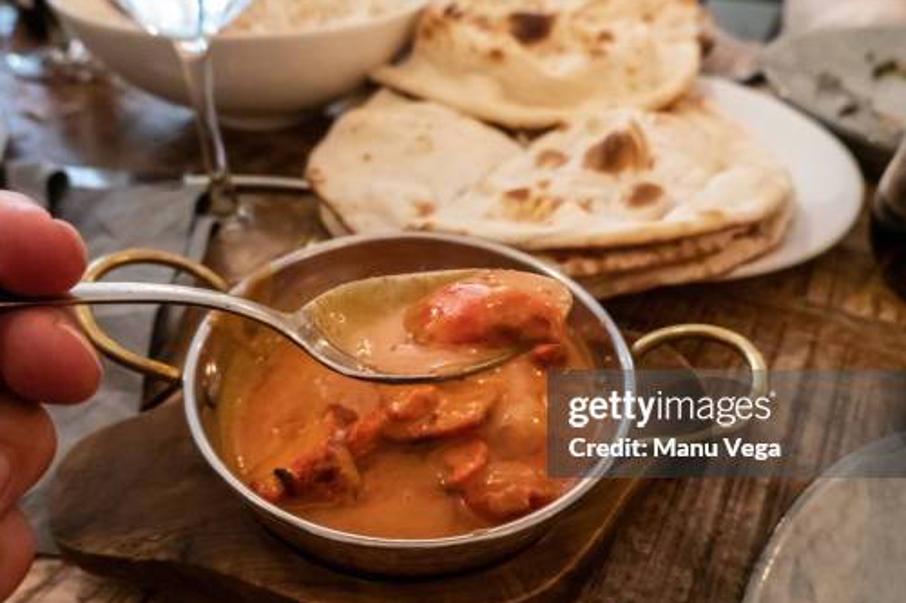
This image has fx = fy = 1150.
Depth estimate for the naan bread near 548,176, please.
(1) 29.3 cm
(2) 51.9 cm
2
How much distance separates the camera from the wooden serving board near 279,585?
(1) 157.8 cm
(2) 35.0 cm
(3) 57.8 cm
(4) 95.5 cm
2
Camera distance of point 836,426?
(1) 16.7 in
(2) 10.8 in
1
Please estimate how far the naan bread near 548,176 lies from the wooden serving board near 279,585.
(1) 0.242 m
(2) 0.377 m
1
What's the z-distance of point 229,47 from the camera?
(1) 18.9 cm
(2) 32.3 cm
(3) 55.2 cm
3
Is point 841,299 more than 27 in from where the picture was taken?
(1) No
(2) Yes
1
